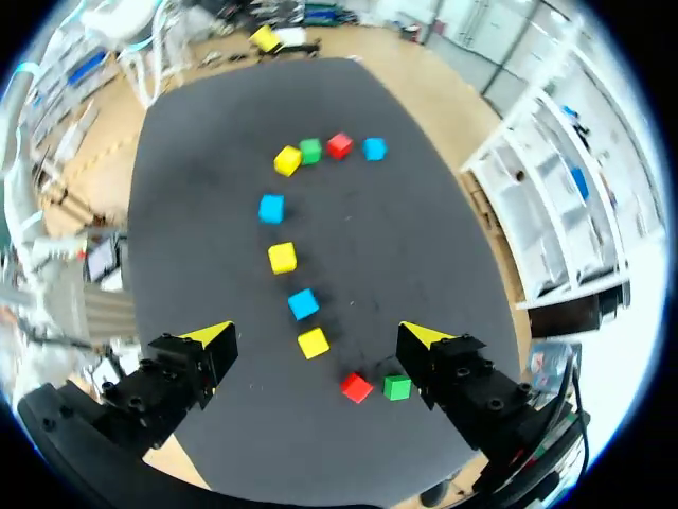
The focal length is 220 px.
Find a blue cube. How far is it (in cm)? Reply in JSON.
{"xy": [271, 207], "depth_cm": 31.1}
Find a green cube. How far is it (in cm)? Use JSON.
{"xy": [398, 384], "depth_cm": 25.5}
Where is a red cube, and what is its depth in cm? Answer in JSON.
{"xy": [356, 389], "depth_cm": 24.8}
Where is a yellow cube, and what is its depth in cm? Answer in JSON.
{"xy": [286, 163], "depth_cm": 34.3}
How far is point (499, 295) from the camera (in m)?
0.345
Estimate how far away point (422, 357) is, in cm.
7.4
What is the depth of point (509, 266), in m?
1.193
